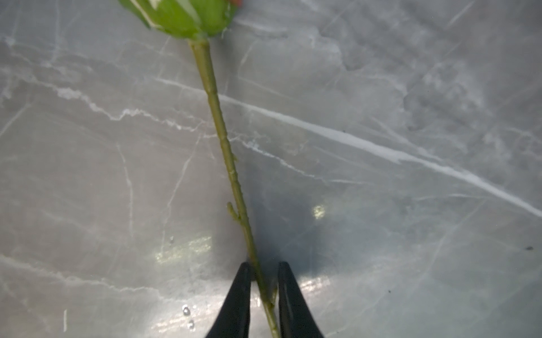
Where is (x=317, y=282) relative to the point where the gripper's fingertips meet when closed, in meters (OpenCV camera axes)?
(0.028, 0.007, 0.004)

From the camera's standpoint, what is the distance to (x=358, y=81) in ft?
0.295

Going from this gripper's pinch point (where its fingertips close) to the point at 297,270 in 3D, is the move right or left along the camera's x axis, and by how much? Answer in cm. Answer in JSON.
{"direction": "right", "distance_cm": 1.8}

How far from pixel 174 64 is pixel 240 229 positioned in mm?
81

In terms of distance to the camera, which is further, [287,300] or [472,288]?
[472,288]

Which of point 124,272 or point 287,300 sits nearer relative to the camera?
point 287,300

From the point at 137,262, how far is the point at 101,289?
2.4 centimetres

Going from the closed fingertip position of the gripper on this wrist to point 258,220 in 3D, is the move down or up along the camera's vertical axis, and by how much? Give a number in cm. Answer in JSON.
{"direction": "up", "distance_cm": 2.4}

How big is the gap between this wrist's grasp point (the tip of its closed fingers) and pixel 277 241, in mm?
15

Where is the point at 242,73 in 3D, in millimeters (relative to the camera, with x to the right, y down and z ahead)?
(-10, -40, 89)

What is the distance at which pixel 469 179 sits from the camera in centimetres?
9.4

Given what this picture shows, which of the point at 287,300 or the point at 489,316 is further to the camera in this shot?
the point at 489,316

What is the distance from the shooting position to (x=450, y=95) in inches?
3.56

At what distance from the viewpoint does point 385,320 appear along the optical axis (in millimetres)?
100

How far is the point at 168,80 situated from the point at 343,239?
11.2 centimetres

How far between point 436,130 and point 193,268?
0.447 ft

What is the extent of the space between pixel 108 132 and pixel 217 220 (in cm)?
6.6

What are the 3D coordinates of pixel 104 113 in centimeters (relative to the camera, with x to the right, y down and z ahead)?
(-7.7, -2.2, 9.1)

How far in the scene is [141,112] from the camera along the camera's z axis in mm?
91

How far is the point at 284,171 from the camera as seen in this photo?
93 millimetres

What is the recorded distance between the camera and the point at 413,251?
0.318 feet

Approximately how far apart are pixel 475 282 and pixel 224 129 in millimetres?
148

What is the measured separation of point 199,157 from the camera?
9.3cm

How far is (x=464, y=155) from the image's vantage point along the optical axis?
9.3 centimetres

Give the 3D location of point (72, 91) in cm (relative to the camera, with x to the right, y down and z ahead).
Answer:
(-9.1, -3.2, 9.0)
